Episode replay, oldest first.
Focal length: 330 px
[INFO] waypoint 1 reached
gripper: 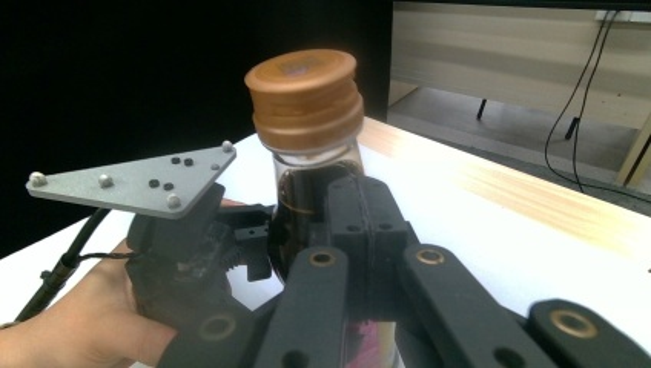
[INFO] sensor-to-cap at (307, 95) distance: 0.104 metres
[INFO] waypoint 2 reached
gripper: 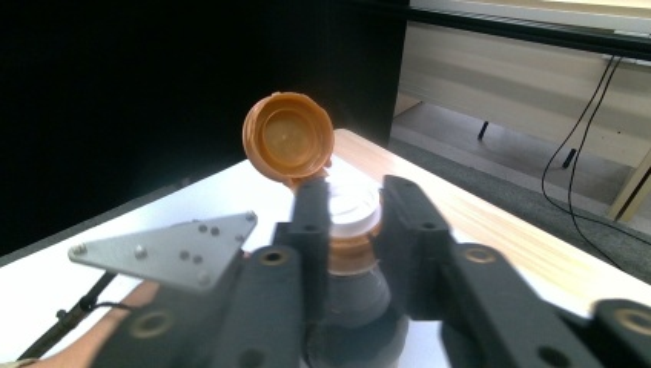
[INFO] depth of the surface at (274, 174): 0.161 metres
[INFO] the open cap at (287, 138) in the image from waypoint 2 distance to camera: 0.168 metres
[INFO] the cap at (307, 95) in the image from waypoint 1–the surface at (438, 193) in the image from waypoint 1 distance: 0.333 metres
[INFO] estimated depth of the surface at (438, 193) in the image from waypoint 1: 0.403 metres
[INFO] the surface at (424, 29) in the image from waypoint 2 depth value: 1.436 metres
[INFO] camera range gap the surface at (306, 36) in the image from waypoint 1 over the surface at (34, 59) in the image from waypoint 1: 0.371 metres
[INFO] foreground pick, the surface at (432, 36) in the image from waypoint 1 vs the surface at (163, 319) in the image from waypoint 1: the surface at (163, 319) in the image from waypoint 1
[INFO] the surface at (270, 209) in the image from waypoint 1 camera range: 0.219 metres
